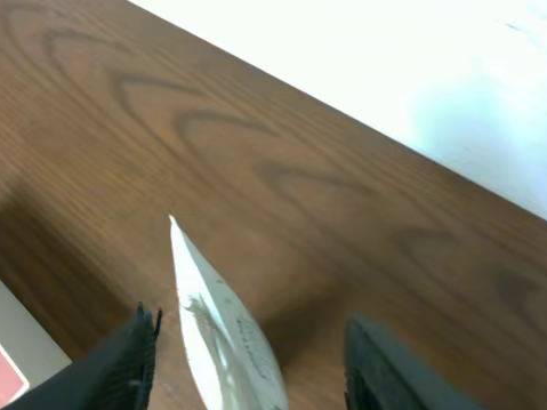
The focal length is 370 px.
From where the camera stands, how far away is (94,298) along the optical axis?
0.290m

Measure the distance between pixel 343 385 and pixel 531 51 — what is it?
0.259 meters

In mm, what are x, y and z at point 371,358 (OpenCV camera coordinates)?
(20, 32, 79)

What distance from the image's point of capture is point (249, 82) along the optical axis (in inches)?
15.65

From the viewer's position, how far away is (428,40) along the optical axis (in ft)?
0.910

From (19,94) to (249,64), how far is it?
0.812ft

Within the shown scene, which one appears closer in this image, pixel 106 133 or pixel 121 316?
pixel 121 316

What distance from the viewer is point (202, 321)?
95 millimetres

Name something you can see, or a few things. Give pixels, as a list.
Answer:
- white tube (224,331)

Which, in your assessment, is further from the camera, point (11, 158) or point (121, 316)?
point (11, 158)

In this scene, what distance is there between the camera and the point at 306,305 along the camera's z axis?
0.300 meters

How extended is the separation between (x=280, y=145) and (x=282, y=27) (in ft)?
0.356

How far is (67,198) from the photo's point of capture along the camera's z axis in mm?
326

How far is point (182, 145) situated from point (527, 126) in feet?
0.942

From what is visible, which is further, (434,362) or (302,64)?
(302,64)

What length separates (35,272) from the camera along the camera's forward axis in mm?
295

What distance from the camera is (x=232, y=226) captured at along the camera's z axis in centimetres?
32.5

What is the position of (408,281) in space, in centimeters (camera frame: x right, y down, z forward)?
(11.1, 6.3, 31.5)
